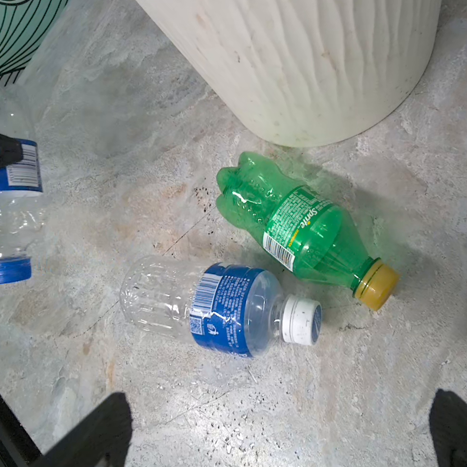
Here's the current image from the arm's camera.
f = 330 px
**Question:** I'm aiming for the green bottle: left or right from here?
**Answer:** right

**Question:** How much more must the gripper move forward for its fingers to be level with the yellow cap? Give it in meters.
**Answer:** 0.112m

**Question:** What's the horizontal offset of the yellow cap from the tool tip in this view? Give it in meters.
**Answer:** right: 0.067m

